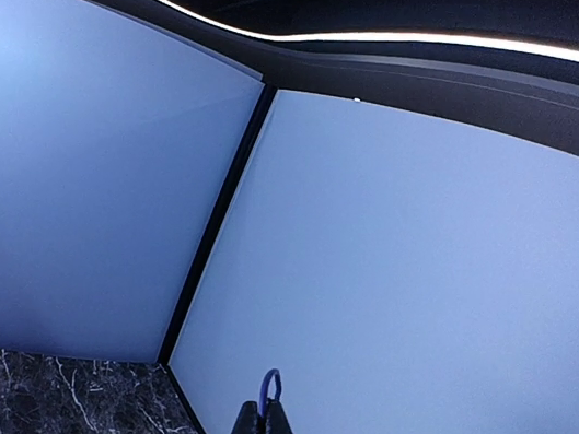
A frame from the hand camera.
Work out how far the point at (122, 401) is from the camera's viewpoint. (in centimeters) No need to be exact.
85 centimeters

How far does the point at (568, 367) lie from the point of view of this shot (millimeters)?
381 millimeters

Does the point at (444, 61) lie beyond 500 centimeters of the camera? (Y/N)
N

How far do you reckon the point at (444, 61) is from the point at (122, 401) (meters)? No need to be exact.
3.07 meters

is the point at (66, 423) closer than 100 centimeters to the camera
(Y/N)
Y

